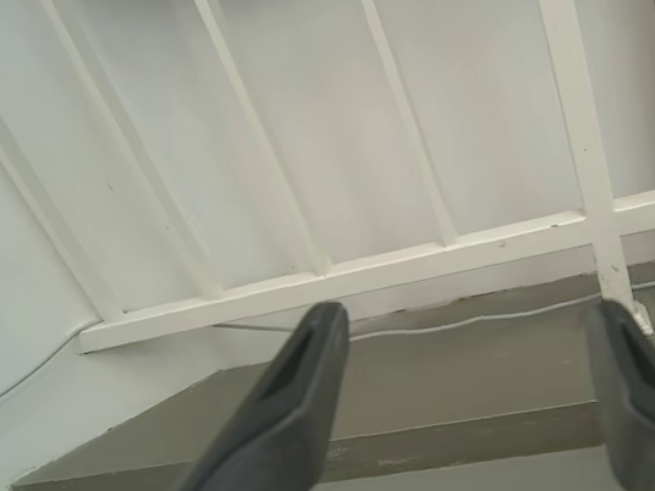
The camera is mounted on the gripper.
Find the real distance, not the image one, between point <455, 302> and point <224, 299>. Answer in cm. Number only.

38.6

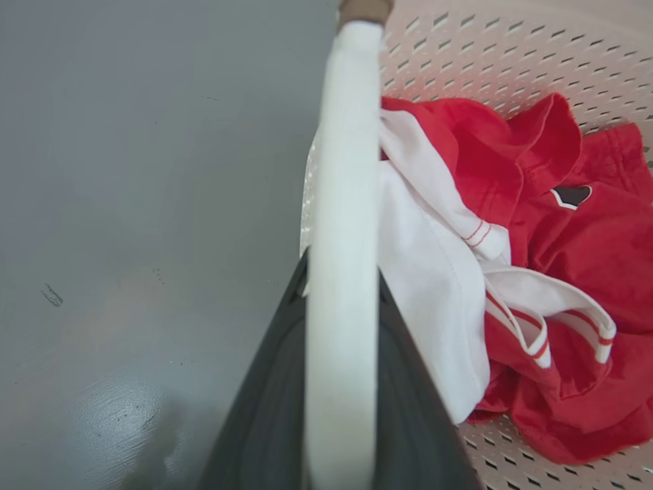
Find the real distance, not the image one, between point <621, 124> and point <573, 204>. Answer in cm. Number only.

7.1

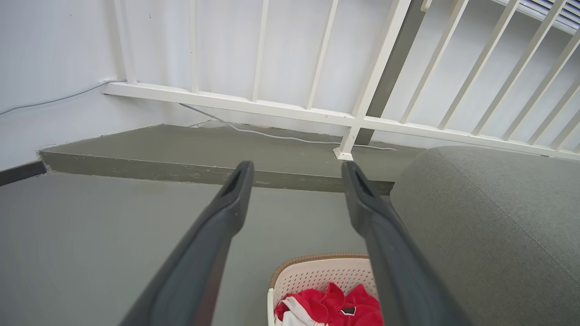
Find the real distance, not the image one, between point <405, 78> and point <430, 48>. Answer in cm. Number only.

14.4

